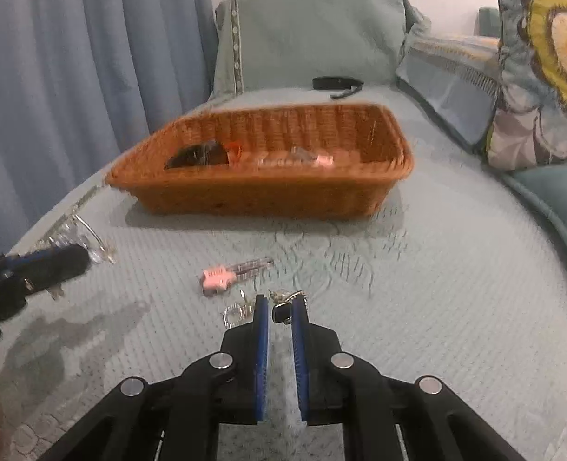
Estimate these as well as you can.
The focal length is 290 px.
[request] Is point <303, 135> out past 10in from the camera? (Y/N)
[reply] Y
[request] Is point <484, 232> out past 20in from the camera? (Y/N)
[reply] N
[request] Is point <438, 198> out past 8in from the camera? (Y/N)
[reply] Y
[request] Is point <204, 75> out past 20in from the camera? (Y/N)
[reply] Y
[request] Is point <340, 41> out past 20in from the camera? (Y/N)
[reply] Y
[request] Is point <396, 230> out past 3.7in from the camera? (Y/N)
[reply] Y
